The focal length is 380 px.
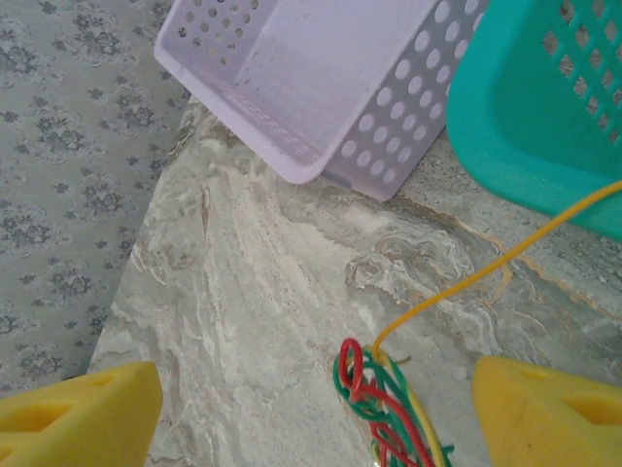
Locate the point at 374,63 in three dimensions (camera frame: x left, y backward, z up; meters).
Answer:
(-0.045, -0.274, 0.123)

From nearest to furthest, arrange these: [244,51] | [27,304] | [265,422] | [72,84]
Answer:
1. [265,422]
2. [244,51]
3. [72,84]
4. [27,304]

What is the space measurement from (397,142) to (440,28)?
0.057 m

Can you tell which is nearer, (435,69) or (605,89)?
(605,89)

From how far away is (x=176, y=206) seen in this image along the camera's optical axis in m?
0.411

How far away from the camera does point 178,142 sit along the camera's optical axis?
438mm

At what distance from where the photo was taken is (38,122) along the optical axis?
402 millimetres

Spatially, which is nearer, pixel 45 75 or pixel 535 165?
pixel 535 165

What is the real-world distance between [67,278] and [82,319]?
0.065 meters

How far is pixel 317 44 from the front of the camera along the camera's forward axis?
31.7 centimetres

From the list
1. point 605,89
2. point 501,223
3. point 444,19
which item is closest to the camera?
point 605,89

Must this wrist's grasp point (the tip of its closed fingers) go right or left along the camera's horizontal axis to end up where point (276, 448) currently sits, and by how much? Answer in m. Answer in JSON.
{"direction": "left", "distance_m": 0.026}

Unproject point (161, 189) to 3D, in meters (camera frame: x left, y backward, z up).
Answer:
(0.175, -0.440, 0.052)

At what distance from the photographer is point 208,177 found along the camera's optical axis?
384 mm

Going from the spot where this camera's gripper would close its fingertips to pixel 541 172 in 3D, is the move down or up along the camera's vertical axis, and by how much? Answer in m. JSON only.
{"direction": "up", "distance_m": 0.051}

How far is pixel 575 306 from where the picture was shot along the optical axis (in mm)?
173

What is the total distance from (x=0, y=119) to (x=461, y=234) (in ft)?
1.472

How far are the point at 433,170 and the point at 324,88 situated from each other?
0.123 meters

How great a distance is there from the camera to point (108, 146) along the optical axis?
1.498 feet

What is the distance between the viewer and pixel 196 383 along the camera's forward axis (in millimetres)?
330

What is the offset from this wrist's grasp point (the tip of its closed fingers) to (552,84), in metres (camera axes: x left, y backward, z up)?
(-0.080, -0.033, 0.086)

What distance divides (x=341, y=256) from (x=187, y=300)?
7.10 inches

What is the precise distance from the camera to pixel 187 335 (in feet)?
1.156

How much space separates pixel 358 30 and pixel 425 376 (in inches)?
9.87

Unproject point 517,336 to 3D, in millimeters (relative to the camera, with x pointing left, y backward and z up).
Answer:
(-101, -185, -50)

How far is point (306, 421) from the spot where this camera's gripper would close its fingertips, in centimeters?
18.2

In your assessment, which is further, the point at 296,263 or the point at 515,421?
the point at 296,263
